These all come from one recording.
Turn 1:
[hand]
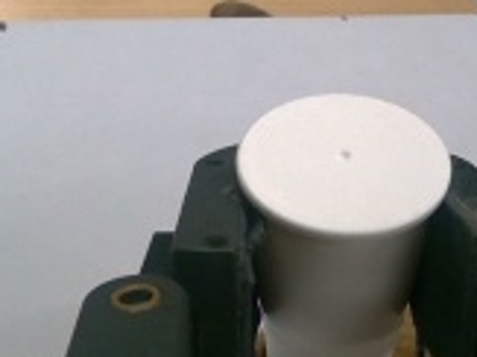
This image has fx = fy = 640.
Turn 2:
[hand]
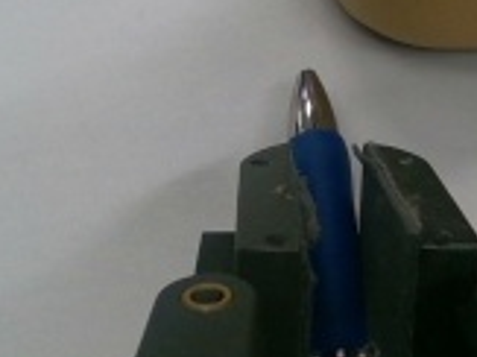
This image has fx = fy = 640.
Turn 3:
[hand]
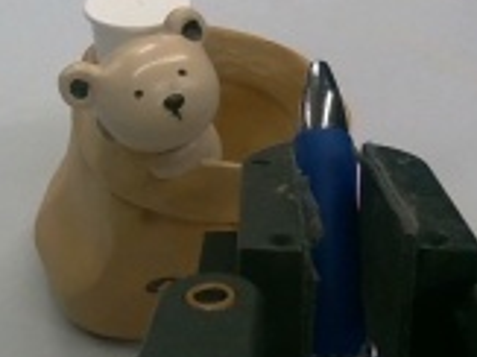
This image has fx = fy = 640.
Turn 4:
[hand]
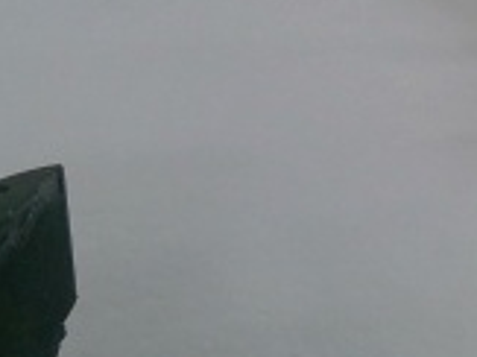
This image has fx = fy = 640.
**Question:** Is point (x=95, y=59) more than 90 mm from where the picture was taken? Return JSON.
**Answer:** {"answer": true}

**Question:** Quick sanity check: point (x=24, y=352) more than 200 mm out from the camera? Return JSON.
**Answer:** {"answer": false}

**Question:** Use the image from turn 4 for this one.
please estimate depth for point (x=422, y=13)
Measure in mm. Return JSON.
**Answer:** {"answer_mm": 277}

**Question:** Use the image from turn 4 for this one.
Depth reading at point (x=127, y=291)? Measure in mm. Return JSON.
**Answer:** {"answer_mm": 172}

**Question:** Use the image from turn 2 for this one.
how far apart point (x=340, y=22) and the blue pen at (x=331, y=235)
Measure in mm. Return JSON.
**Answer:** {"answer_mm": 63}

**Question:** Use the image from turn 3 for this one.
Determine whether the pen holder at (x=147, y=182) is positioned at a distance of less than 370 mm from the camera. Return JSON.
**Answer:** {"answer": true}

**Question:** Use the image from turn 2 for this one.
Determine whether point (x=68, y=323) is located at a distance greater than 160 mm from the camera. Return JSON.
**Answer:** {"answer": false}

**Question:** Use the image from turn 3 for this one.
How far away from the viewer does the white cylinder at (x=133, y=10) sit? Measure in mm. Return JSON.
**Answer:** {"answer_mm": 160}

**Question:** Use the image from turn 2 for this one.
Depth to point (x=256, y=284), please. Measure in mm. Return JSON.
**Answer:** {"answer_mm": 73}

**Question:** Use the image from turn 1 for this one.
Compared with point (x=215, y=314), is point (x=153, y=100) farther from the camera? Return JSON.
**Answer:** {"answer": true}

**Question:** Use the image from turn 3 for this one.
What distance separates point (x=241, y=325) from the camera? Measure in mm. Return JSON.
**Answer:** {"answer_mm": 66}

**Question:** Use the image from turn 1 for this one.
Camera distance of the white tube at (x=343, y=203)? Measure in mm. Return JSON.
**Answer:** {"answer_mm": 88}

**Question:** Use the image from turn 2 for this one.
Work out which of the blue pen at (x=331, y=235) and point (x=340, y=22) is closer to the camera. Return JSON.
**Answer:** {"answer": "blue pen at (x=331, y=235)"}

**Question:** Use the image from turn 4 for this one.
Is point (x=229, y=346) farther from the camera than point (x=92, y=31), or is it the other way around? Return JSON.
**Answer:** {"answer": "point (x=92, y=31)"}

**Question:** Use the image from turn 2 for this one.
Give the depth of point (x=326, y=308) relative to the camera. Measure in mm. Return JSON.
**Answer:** {"answer_mm": 87}

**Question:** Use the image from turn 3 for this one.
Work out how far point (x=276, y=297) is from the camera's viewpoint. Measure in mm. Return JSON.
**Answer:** {"answer_mm": 75}

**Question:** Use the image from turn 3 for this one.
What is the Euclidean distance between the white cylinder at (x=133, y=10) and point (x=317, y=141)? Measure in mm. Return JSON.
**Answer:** {"answer_mm": 82}

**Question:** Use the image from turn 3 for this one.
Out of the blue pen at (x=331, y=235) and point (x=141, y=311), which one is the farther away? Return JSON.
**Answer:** {"answer": "point (x=141, y=311)"}

